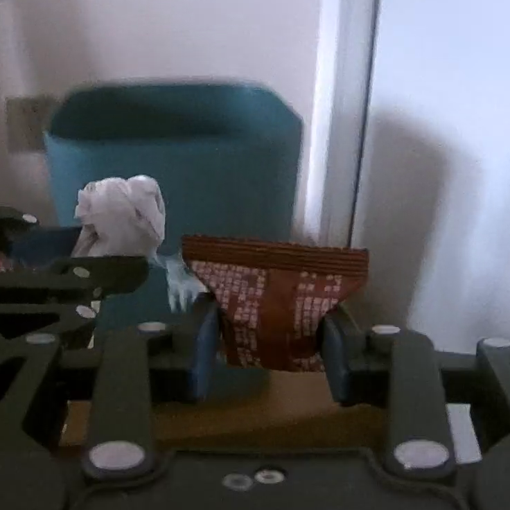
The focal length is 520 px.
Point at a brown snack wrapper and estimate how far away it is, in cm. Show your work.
Position in the image: (276, 304)
Edge pixels: (266, 368), (276, 242)
Apparent span = √((276 − 266)² + (368 − 242)²) = 126 px
Actual span ≈ 3.1 cm
Distance = focal length × actual span ÷ apparent span = 520 × 3.1 ÷ 126 = 12.8 cm
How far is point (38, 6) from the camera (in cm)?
65.5
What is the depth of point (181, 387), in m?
0.090
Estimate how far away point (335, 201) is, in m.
0.790
